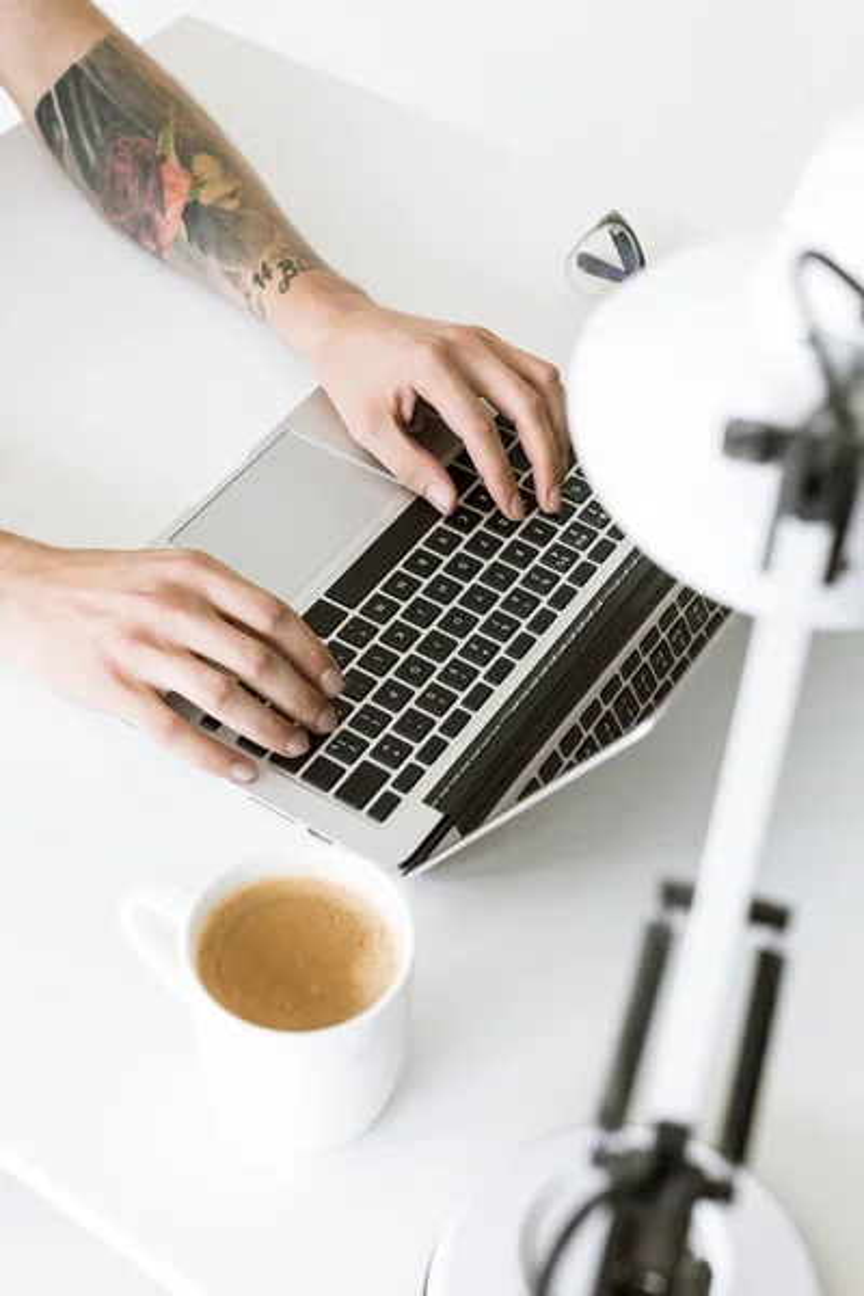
How distant is pixel (644, 867) from the laptop keyboard at (443, 627)?
1: 15 centimeters 2: 30 centimeters
1
How distant is the laptop at (446, 638) from the white ceramic mug at (281, 1061)?
1: 16 centimeters 2: 27 centimeters 3: 72 centimeters 4: 44 centimeters
2
How distant is the eyeglasses at (603, 258) from pixel (590, 435)?
1: 17 centimeters 2: 8 centimeters 3: 66 centimeters 4: 33 centimeters
3
How distant is pixel (828, 515) from pixel (582, 916)?
1: 170 centimeters 2: 66 centimeters 3: 106 centimeters 4: 41 centimeters
4
How much greater is the camera distance to the eyeglasses at (603, 258) than to the laptop keyboard at (443, 627)?
1: 46 centimeters 2: 21 centimeters
2
